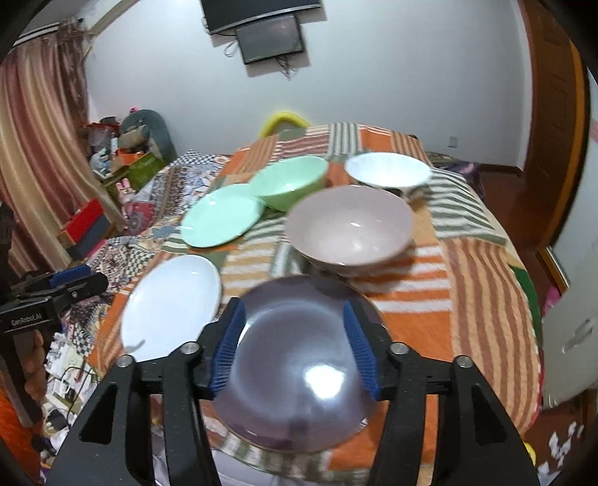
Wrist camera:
From where the picture was taken, the purple plate at 295,359 is about 210 mm away.
Of the pink bowl at 349,230 and the table at 478,284, the one with the larger depth is the pink bowl.
The camera is separated from the white plate at 172,303 by 316 mm.
